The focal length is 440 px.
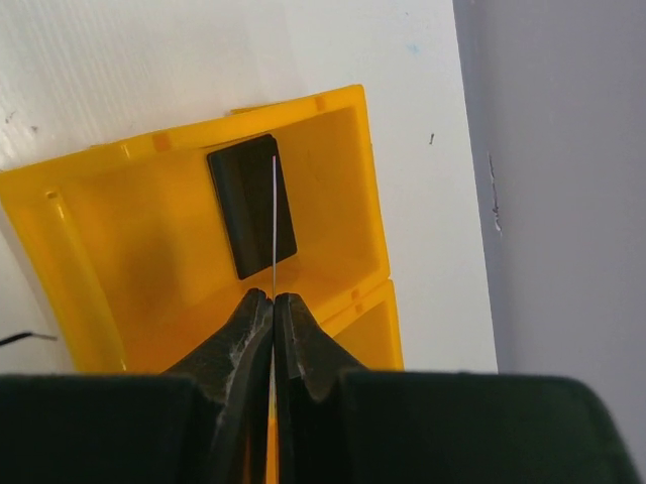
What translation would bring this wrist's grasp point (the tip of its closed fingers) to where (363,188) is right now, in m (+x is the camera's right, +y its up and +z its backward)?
(0.040, 0.049, -0.105)

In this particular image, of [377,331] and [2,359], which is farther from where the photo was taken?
[377,331]

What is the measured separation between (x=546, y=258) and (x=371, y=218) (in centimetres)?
37.1

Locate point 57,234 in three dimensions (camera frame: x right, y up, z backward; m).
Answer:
(-0.115, 0.003, -0.177)

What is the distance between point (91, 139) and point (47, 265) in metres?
0.072

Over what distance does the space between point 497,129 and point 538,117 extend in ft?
0.141

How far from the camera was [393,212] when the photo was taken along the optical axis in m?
0.404

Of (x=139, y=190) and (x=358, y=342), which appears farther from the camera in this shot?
(x=358, y=342)

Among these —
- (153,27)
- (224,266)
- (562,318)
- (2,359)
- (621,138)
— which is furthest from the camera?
(562,318)

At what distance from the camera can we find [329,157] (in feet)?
0.854

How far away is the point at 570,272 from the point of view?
531 mm

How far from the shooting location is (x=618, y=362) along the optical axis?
0.537 meters

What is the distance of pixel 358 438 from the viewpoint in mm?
31

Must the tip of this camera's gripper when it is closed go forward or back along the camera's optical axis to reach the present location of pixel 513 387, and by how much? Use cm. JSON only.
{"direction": "back", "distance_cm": 11.4}

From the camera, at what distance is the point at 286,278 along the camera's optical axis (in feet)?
0.982

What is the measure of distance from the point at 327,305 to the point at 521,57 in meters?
0.367

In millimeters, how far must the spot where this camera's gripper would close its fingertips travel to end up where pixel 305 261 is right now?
162

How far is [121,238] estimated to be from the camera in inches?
9.14

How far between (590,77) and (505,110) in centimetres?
8.5

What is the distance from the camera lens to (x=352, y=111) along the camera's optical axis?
235mm

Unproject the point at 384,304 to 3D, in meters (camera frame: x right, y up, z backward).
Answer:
(0.038, -0.039, -0.280)

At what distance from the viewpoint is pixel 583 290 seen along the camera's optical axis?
20.81 inches

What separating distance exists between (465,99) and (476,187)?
0.099 meters

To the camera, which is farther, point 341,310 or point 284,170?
point 284,170

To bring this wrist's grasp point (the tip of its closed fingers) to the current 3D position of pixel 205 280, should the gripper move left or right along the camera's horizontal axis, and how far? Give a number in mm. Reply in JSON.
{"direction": "left", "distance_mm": 59}

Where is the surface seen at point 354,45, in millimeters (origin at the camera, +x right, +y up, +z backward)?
(24, 153, -341)

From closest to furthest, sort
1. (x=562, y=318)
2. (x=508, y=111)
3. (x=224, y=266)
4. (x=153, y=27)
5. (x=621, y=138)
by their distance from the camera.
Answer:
1. (x=153, y=27)
2. (x=224, y=266)
3. (x=621, y=138)
4. (x=508, y=111)
5. (x=562, y=318)
